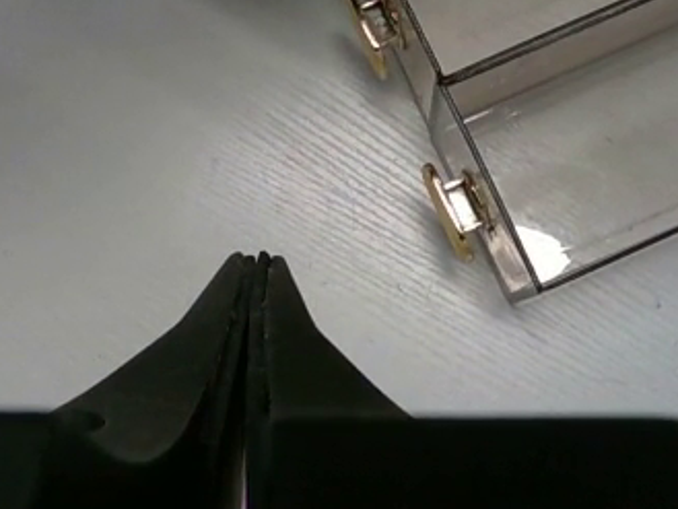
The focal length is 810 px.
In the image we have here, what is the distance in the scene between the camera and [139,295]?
13.47 inches

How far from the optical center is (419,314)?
333 mm

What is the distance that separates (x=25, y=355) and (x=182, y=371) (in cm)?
27.9

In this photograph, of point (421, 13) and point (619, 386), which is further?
point (421, 13)

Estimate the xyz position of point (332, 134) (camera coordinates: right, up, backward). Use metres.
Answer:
(-0.003, 0.052, -0.346)

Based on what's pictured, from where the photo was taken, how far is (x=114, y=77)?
0.356 metres

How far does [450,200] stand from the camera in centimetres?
30.2

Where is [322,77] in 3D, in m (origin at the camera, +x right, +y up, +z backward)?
(-0.007, 0.078, -0.349)

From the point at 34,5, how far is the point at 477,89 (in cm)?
21.2

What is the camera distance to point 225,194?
0.345 metres

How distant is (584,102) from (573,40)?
54mm

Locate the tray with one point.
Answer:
(662, 29)

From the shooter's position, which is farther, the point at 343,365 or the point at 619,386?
the point at 619,386

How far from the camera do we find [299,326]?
0.108 m

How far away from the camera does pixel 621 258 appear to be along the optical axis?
1.087ft

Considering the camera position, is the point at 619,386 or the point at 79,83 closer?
the point at 619,386

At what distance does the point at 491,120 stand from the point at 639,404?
0.416 feet

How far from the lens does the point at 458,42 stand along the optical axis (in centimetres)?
34.6
